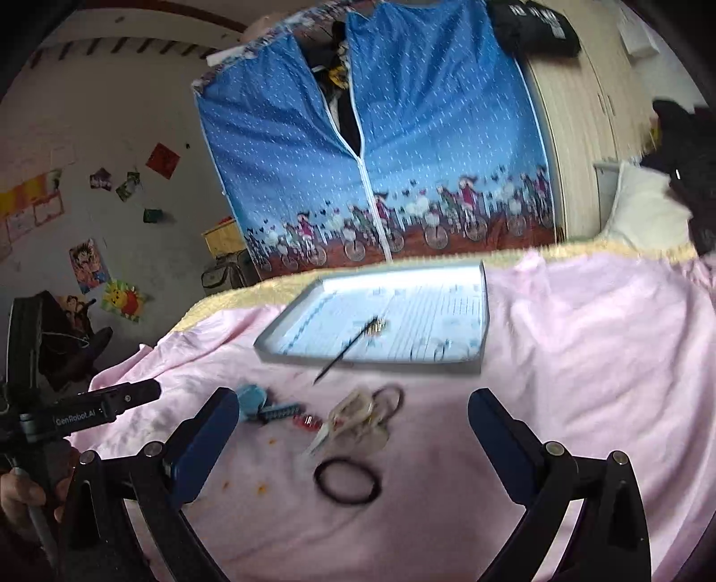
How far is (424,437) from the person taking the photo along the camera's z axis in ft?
0.758

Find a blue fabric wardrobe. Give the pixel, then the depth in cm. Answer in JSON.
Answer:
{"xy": [381, 157], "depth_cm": 96.5}

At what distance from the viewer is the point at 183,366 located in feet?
1.415

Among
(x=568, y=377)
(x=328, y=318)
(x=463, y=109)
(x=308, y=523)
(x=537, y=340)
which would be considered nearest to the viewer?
(x=308, y=523)

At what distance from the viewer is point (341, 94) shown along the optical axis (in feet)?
2.965

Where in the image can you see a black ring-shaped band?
(347, 484)

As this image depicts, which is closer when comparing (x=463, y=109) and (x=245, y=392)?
(x=245, y=392)

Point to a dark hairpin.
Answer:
[344,352]

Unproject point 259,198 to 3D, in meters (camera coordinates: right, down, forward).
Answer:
(-0.465, -0.558, 1.214)

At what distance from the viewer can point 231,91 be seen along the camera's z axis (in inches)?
37.11

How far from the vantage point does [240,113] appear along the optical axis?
3.302 feet

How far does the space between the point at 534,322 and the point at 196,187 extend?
2933 millimetres

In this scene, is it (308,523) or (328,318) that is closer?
(308,523)

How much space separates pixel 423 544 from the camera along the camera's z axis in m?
0.137

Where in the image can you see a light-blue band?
[251, 399]

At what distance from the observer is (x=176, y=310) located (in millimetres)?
2030

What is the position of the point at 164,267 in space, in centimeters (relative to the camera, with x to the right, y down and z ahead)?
(-162.8, -38.5, 193.0)

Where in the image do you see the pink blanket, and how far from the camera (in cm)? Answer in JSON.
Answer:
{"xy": [582, 358], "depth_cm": 22.4}

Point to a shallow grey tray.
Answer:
(481, 314)

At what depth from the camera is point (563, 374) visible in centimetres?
22.2

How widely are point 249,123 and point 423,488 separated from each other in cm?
146.0

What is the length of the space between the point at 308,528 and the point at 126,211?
2523mm

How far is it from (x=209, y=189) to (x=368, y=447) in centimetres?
295.7
